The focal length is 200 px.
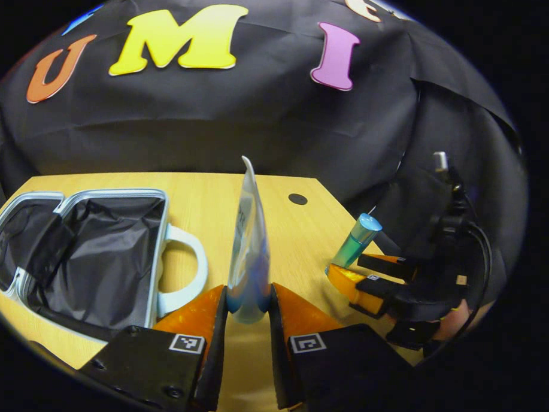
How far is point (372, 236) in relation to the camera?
23.4cm

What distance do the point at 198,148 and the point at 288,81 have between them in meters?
0.329

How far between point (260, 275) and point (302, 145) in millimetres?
531

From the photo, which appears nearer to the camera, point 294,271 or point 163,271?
point 163,271

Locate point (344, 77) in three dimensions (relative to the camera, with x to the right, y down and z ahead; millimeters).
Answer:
(227, -433, 417)

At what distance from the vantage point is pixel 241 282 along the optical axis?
4.07 inches

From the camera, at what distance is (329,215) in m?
0.484

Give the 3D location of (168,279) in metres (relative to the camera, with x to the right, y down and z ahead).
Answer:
(-0.155, 0.128, 0.232)

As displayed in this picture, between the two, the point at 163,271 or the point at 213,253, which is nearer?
the point at 163,271

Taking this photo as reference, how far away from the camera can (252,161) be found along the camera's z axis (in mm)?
554

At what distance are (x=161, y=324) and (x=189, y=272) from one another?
0.680ft

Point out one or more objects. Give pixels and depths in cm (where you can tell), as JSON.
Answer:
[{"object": "table", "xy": [223, 191], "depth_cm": 47.2}, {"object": "tube", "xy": [247, 245]}, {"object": "suitcase", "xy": [98, 257], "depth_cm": 19.9}]

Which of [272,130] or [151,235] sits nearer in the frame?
[151,235]

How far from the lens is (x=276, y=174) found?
612 millimetres

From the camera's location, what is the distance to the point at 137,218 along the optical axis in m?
0.298

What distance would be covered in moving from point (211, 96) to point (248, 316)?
1.649ft

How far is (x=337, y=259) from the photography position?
0.958ft

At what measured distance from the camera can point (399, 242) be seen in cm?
66.1
